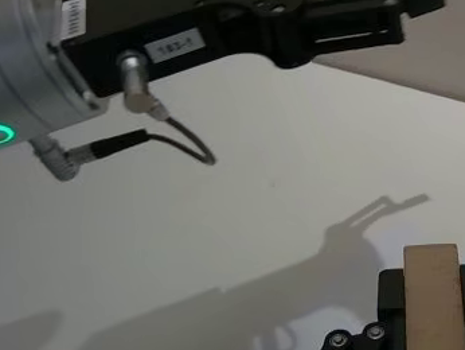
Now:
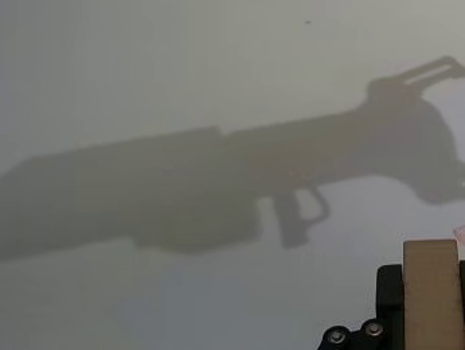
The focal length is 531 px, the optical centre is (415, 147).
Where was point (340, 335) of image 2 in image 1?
on the gripper
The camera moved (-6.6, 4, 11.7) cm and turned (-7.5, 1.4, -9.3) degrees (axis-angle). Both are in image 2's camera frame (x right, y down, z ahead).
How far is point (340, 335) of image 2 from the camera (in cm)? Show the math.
In image 1: it moves with the camera, so can't triangulate
Depth by eye ≈ 14.5 cm
